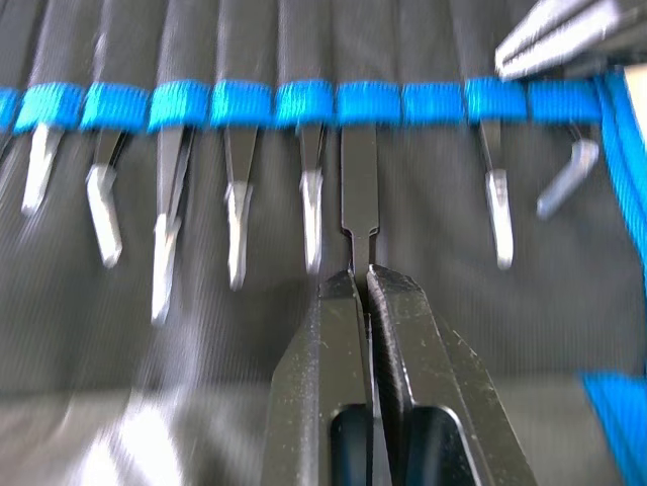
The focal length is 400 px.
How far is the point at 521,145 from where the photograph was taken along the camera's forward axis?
0.124 metres

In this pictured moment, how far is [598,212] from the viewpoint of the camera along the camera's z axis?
117 mm

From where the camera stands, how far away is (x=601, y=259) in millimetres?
113

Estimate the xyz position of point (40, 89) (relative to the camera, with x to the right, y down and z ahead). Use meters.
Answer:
(-0.088, -0.047, 0.123)

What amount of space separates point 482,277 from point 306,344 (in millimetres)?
67

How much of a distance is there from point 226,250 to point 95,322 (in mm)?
41

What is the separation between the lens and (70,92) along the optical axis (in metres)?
0.123

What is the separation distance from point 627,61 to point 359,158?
0.267 ft

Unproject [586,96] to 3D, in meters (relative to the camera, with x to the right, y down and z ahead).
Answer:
(0.082, -0.045, 0.122)

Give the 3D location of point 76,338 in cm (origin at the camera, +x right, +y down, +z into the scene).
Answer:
(-6.7, 2.6, 10.6)

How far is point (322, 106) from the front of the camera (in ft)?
0.392

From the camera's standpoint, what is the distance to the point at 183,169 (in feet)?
0.385

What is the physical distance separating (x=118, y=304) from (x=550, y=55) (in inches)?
5.53

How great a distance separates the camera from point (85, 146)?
122 mm

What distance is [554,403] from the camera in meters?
0.103

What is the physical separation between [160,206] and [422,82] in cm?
8.8

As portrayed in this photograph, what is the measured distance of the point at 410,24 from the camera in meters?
0.132

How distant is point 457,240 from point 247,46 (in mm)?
89
